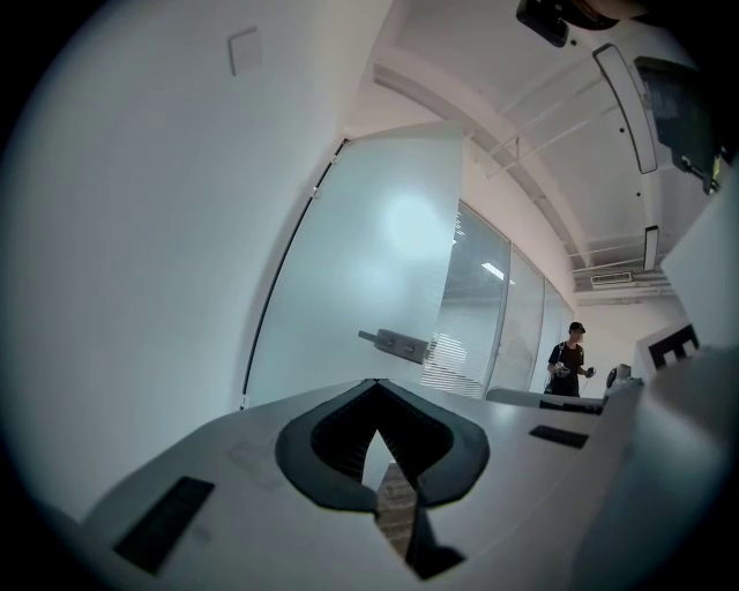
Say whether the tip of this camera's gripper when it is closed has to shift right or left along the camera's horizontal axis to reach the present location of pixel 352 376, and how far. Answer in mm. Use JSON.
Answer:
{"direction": "left", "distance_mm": 78}

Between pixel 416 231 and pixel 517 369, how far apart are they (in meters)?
2.064

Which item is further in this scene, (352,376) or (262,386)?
(262,386)

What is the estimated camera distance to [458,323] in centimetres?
128.6

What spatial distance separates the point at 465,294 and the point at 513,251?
3.191 feet

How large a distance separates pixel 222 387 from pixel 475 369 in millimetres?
1822

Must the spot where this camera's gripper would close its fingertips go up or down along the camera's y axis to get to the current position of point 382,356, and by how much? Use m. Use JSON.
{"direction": "down", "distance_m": 0.156}

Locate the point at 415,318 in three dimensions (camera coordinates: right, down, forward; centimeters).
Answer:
(13.8, 7.8, 54.8)

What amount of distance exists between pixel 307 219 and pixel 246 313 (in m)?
0.627

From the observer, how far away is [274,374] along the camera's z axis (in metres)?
0.751

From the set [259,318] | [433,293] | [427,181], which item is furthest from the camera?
[259,318]

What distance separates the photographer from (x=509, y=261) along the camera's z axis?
1556 millimetres

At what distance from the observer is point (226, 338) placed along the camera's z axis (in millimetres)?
705

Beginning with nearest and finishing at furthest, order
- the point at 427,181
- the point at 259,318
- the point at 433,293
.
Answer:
the point at 433,293 → the point at 427,181 → the point at 259,318

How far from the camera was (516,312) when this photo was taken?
1551 millimetres

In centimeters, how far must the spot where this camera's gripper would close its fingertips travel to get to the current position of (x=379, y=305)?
50.4

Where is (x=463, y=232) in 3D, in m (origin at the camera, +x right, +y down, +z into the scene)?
(0.789, -0.530, 1.359)

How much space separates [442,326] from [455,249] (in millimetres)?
623

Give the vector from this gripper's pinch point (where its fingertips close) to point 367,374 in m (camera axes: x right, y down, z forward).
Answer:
(-0.023, 0.225, 0.457)

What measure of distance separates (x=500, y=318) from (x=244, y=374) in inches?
82.26

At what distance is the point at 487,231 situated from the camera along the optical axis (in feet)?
4.816

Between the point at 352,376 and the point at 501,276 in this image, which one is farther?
the point at 501,276

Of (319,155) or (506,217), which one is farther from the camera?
(506,217)

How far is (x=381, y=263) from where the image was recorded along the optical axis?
2.147ft

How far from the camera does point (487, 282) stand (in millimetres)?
1420

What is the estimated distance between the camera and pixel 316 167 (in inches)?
37.42

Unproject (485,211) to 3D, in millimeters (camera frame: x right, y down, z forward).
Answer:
(1123, -815, 1456)
